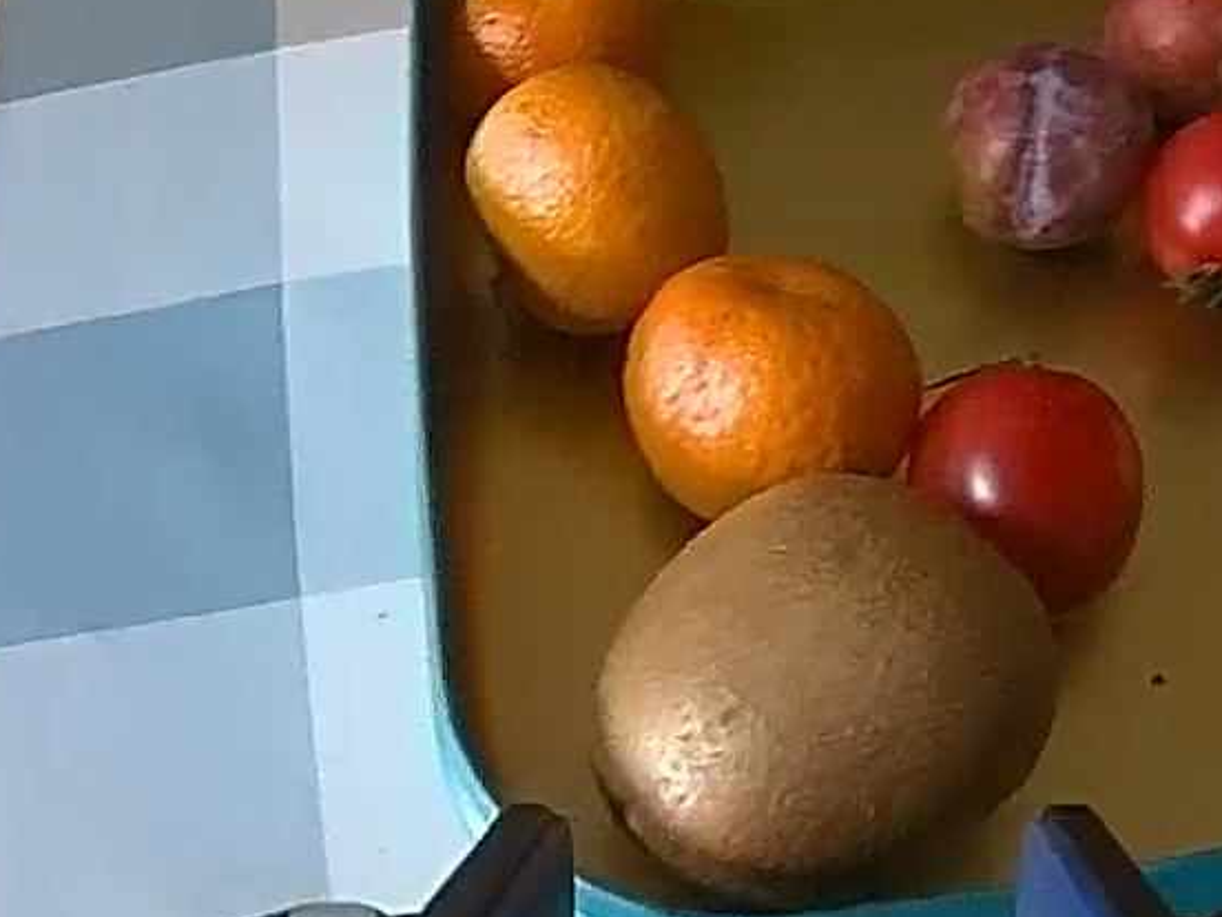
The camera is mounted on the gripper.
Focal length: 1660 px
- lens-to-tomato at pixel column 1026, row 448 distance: 9.1 inches
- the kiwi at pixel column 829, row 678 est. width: 2.3 inches
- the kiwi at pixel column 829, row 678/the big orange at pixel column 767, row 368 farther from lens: the big orange
